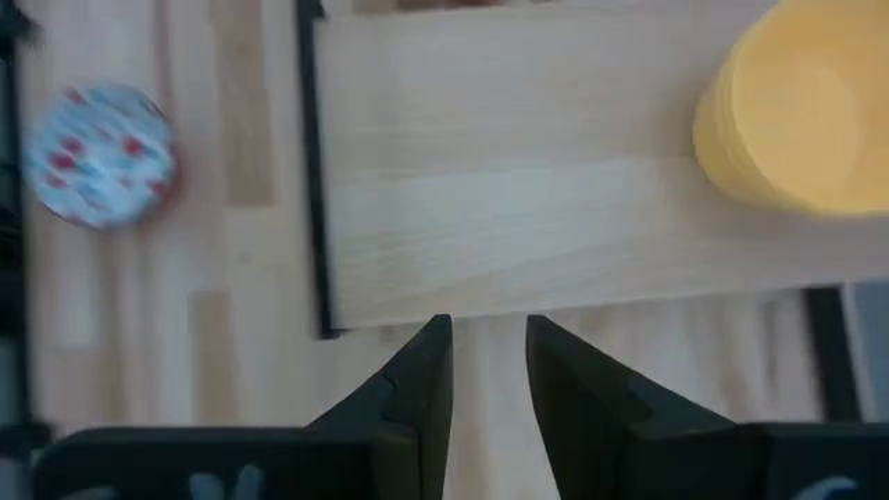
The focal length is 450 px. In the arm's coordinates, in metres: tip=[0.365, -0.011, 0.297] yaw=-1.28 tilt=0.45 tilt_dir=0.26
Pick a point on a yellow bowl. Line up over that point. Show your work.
Yellow bowl: pixel (806, 117)
Going straight down, the gripper lands at: (452, 302)
Gap right in the picture ≈ 0.192 m
Gap up in the picture ≈ 0.107 m
Picture right, in the arm's axes = (cos(yaw), sin(yaw)) = (cos(-1.28), sin(-1.28)) = (0.287, -0.958)
Picture up, in the arm's axes = (-sin(yaw), cos(yaw)) = (0.958, 0.287)
Move = gap right * picture right + gap up * picture up = 0.192 * (0.287, -0.958) + 0.107 * (0.958, 0.287) = (0.158, -0.153) m
Target = tip + move = (0.365, -0.011) + (0.158, -0.153) = (0.523, -0.164) m
Length of the move = sqrt(0.158^2 + (-0.153)^2) = 0.220 m
Lined up before the move (within 0.02 m)? 0.220 >= 0.02, so no
